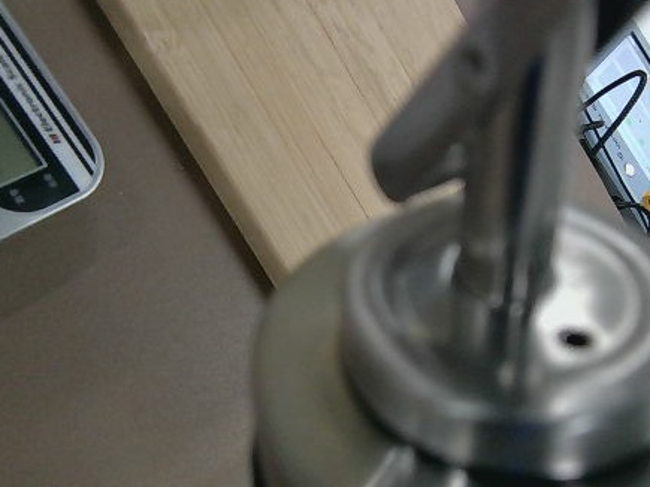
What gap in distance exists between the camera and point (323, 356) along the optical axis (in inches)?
5.06

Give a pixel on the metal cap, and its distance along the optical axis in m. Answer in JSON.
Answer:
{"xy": [507, 378], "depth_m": 0.110}

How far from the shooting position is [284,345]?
5.24 inches

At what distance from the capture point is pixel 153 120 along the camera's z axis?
33.7 cm

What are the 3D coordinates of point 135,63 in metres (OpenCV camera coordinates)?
(-0.090, -0.086, 0.340)

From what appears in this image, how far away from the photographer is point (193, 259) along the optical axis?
329 millimetres

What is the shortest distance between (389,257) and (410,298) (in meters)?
0.01

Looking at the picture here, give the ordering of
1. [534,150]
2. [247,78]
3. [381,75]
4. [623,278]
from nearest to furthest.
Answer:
[534,150]
[623,278]
[247,78]
[381,75]

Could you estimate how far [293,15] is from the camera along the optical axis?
0.38 metres

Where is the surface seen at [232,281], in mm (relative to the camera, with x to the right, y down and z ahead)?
(-44, 18, 337)

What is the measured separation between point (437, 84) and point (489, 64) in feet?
0.05

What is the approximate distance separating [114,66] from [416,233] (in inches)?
9.52

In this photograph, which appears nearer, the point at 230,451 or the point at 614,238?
the point at 614,238

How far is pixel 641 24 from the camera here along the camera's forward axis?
0.88 meters

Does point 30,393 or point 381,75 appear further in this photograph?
point 381,75

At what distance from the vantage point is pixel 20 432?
0.888 feet

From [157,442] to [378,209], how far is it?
0.541 ft

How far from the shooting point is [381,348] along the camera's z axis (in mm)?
118
